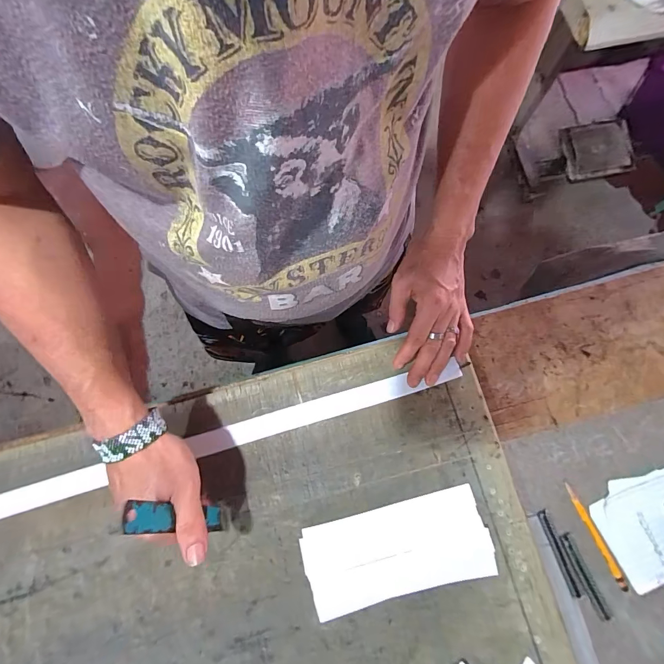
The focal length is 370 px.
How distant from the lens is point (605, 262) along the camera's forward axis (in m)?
0.641

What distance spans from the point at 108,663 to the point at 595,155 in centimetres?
190.1

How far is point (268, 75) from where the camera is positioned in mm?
154

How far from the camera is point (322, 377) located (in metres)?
0.443

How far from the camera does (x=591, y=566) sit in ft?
1.334

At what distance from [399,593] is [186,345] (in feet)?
3.622

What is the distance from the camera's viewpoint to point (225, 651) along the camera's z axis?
0.381 m

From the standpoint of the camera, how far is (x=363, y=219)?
0.286 m

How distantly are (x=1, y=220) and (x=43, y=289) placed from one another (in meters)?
0.056

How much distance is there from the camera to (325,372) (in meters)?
0.443

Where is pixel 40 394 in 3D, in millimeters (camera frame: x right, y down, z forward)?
(-997, 212, 1251)

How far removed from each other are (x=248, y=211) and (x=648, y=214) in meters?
1.758

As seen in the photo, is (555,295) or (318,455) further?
(555,295)

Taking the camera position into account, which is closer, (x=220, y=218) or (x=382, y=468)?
(x=220, y=218)

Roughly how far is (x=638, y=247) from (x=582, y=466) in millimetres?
400

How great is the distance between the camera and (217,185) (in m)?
0.205

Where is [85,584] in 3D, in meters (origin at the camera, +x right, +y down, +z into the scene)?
(-0.268, 0.274, 0.398)

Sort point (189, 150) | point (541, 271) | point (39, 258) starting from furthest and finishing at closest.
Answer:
point (541, 271), point (39, 258), point (189, 150)

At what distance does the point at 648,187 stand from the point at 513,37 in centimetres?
152.1

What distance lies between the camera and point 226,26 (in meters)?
0.140

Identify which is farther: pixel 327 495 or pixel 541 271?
pixel 541 271

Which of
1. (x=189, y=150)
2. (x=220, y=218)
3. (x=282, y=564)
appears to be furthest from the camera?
(x=282, y=564)

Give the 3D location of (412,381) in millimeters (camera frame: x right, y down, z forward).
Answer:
(94, 58, 428)
